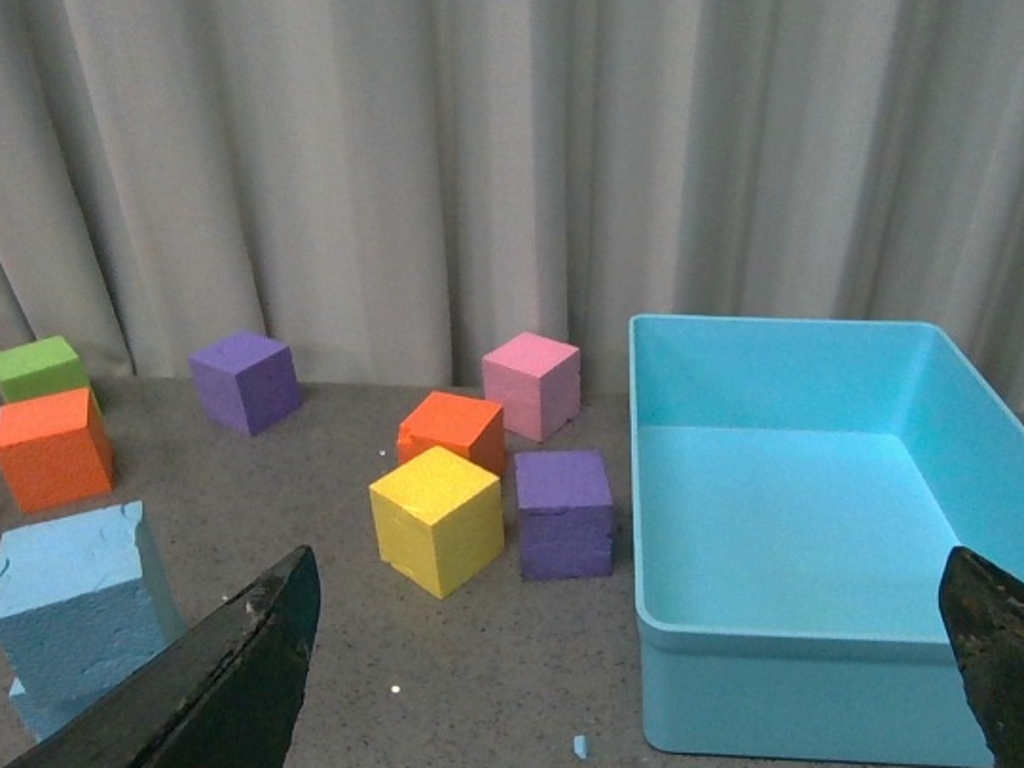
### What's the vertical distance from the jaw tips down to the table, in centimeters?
27.7

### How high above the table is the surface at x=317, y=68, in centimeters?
28.1

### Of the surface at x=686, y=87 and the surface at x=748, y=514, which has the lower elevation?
surface at x=748, y=514

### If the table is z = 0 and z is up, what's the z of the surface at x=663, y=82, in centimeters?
26.8

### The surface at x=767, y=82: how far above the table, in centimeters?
26.4

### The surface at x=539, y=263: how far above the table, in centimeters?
12.4

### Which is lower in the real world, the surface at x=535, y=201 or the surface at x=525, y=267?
surface at x=525, y=267

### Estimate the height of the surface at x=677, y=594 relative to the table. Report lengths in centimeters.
0.0

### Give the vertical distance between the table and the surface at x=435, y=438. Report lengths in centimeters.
6.3

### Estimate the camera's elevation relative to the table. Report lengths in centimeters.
34.7

